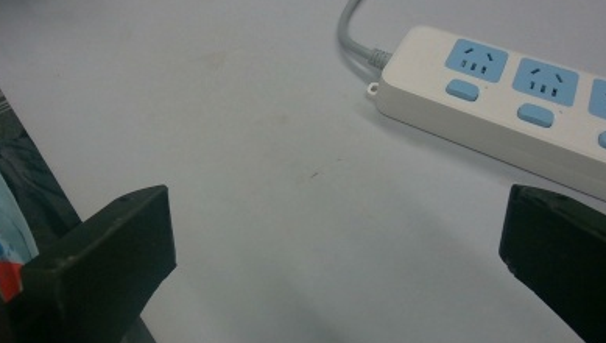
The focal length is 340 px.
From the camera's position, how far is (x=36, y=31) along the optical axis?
0.985ft

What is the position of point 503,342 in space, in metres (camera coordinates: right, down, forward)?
(0.094, 0.080, 0.155)

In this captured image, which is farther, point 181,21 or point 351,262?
point 181,21

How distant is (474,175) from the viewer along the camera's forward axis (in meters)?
0.206

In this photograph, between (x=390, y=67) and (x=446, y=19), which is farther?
(x=446, y=19)

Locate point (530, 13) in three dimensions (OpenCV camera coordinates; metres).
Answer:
(0.199, -0.138, 0.294)

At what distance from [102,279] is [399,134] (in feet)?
0.643

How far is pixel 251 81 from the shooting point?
0.257 meters

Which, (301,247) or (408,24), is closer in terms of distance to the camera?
(301,247)

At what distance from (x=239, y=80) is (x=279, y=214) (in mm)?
118

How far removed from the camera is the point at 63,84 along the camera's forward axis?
261 mm

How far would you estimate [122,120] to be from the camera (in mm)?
239

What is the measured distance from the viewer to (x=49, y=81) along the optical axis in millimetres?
263

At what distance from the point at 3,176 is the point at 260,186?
0.248 meters

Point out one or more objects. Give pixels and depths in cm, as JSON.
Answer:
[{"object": "power strip", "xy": [524, 106], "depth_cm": 19.4}]

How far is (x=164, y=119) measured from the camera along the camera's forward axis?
238 mm

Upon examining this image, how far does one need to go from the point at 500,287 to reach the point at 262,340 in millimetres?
122

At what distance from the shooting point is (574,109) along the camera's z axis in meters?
0.194
